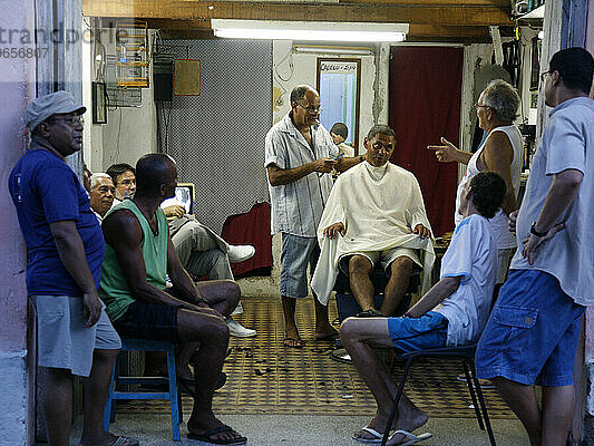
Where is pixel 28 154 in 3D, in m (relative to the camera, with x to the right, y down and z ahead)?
(-1.00, -0.26, 2.98)

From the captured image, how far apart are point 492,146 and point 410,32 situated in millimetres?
2969

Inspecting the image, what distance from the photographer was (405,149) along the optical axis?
25.5ft

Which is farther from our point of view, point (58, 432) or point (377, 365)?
point (377, 365)

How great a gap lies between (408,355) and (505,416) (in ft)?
3.23

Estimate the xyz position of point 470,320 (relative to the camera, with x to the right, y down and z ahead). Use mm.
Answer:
(743, 417, 3403)

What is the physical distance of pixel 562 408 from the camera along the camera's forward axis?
9.97 feet

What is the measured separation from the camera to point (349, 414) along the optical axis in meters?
4.02

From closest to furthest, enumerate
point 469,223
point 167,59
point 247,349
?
1. point 469,223
2. point 247,349
3. point 167,59

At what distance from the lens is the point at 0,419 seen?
326cm

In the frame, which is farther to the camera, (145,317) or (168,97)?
(168,97)

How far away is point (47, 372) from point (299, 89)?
2.97m

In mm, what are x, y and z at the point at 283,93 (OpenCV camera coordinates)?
(-124, -1201, 7372)

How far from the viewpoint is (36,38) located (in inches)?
129

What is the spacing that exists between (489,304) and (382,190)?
6.82ft

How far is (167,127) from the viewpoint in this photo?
24.2 feet

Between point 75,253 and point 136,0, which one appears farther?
point 136,0

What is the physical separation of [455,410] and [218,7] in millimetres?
3444

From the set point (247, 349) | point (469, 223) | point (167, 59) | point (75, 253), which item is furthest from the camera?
point (167, 59)

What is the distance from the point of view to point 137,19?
5963mm

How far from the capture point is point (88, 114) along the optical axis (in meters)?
5.59

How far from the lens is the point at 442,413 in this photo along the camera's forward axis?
405 centimetres

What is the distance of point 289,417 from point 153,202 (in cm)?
125
